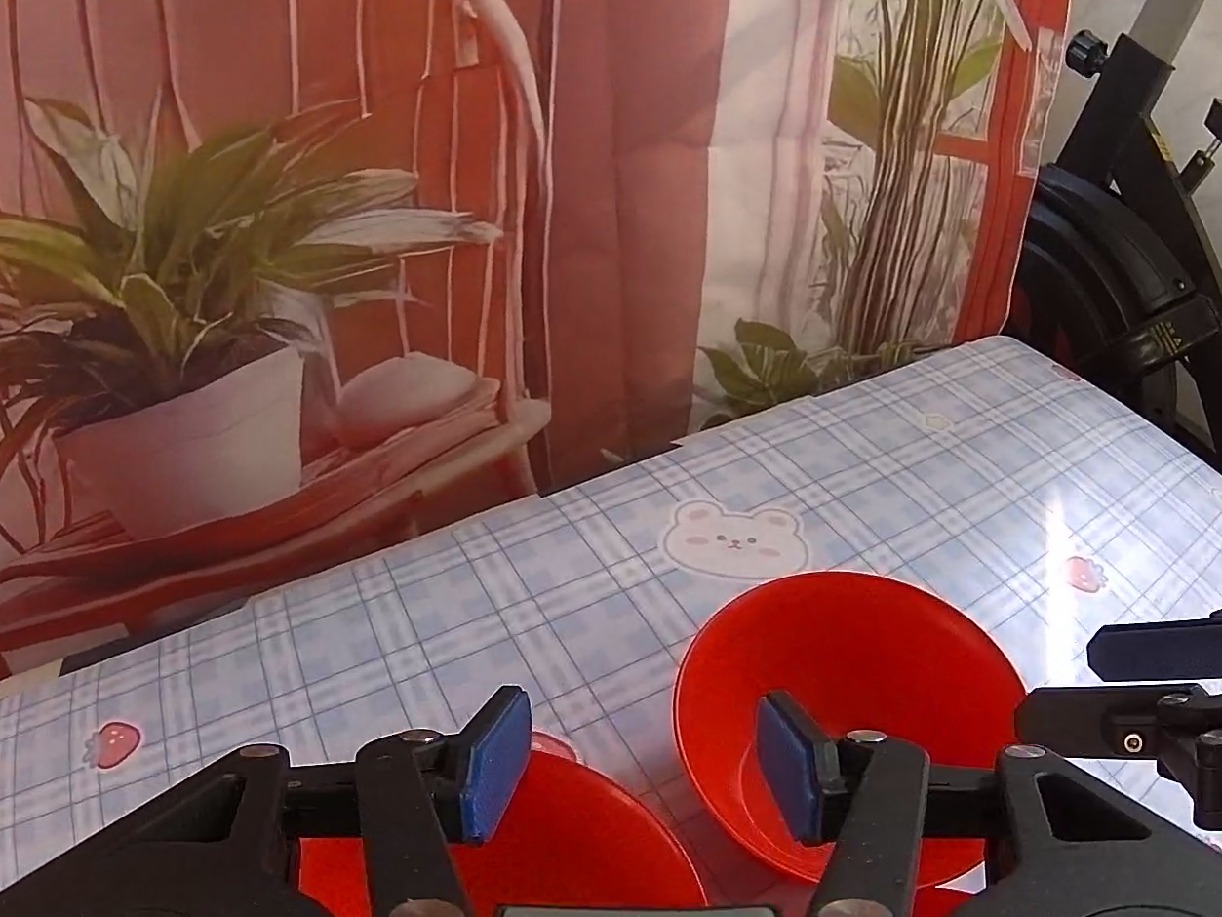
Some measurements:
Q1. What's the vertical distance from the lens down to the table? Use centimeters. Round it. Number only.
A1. 23

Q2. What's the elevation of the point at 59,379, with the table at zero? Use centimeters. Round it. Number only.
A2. 10

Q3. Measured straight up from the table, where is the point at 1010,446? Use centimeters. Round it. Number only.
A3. 0

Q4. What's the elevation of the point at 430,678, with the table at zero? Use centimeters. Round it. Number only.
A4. 0

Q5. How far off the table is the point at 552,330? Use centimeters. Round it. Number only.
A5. 2

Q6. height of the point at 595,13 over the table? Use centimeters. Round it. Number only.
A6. 21

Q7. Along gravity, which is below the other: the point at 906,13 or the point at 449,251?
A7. point at 449,251

